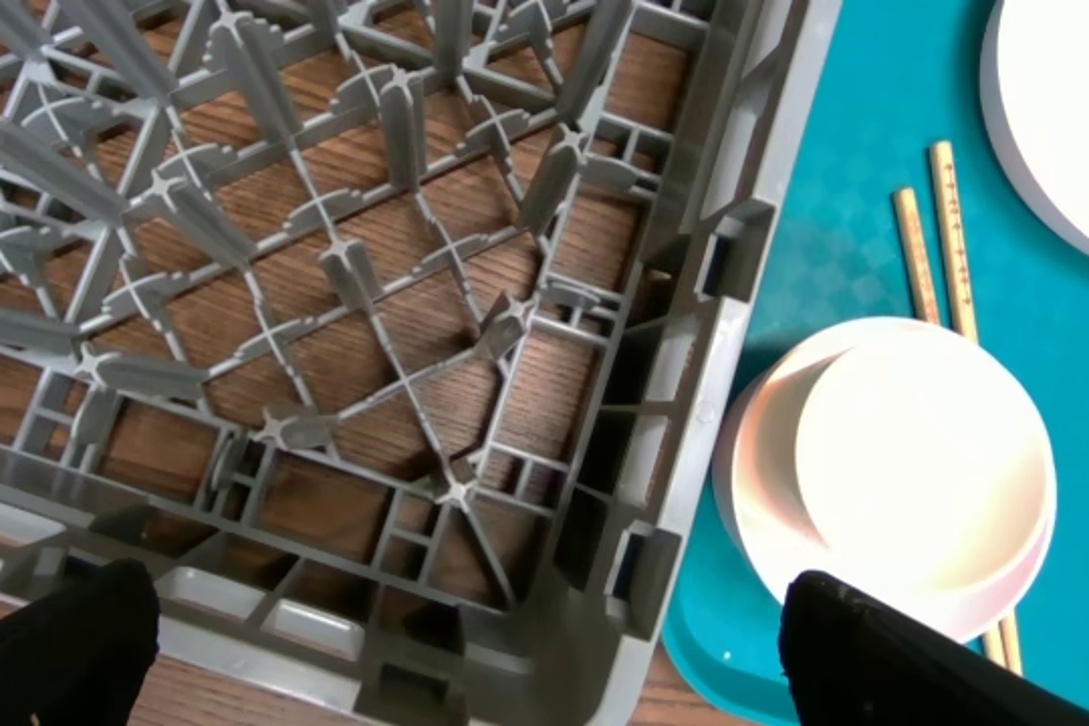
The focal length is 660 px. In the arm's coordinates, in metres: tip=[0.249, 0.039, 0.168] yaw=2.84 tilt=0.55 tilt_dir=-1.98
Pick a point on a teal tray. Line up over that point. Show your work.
Teal tray: pixel (898, 101)
Spot straight below the gripper: (438, 490)
Error right in the image ≈ 0.204 m
Error up in the image ≈ 0.172 m
Image right, in the arm's axes = (cos(yaw), sin(yaw)) = (cos(2.84), sin(2.84)) = (-0.955, 0.297)
Image up, in the arm's axes = (-sin(yaw), cos(yaw)) = (-0.297, -0.955)
Move = error right × image right + error up × image up = 0.204 × (-0.955, 0.297) + 0.172 × (-0.297, -0.955) = (-0.246, -0.104) m
Goal = tip + move = (0.249, 0.039) + (-0.246, -0.104) = (0.003, -0.065) m
Length of the move = √((-0.246)² + (-0.104)²) = 0.267 m
Already lined up (within 0.02 m)? 0.267 ≥ 0.02, so no
